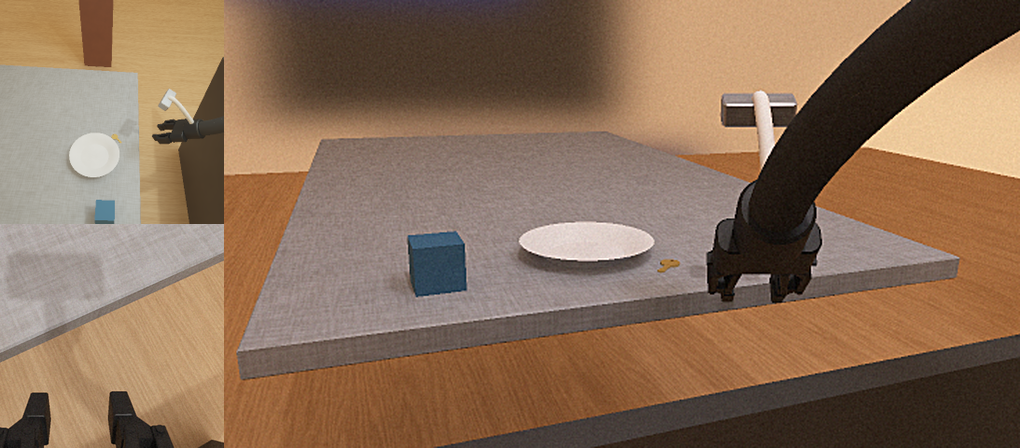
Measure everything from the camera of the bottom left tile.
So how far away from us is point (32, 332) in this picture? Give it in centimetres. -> Around 18.5 centimetres.
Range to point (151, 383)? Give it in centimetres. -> That's 87.8 centimetres.
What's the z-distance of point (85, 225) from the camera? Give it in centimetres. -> The depth is 21.9 centimetres.
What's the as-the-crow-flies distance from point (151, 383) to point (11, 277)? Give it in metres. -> It's about 0.747 metres.
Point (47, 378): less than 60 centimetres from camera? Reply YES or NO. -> NO
